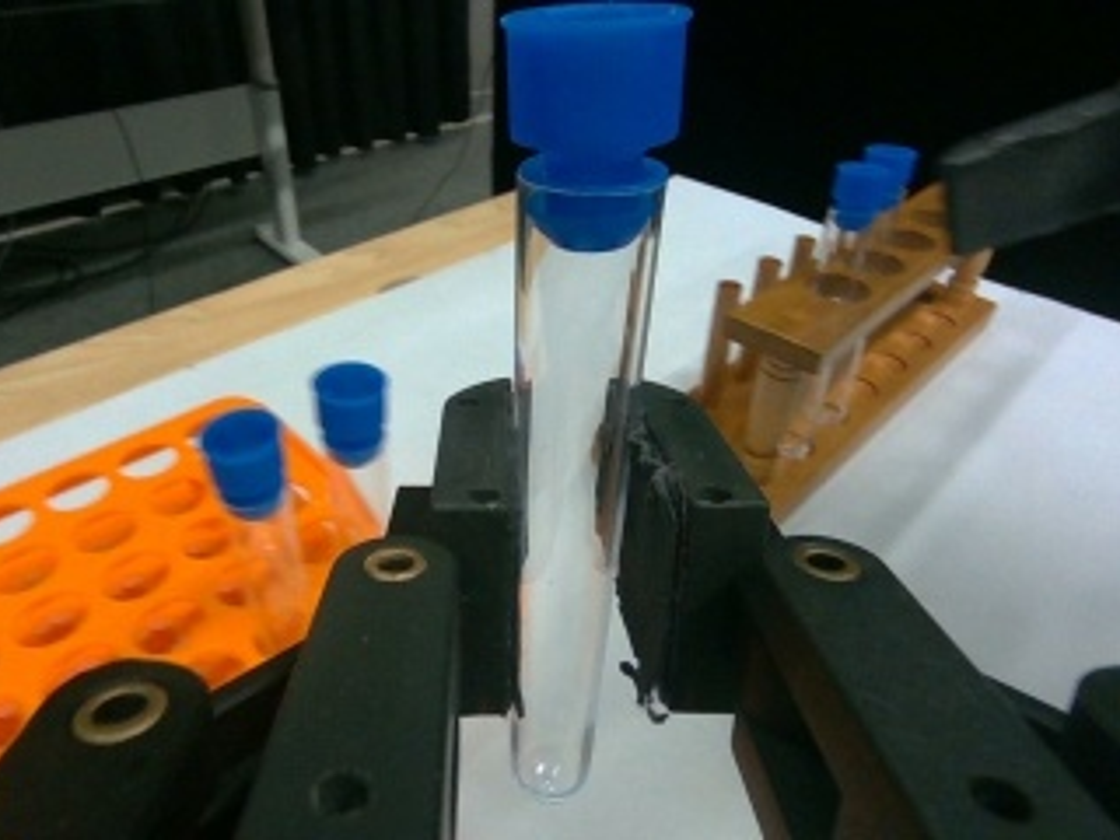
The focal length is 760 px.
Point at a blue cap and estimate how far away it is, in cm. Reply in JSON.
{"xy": [351, 379], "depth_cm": 16.5}
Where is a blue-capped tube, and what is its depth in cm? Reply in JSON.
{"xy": [593, 54], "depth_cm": 5.5}
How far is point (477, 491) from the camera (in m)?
0.076
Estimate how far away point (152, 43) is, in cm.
182.1
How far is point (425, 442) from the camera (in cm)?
33.1
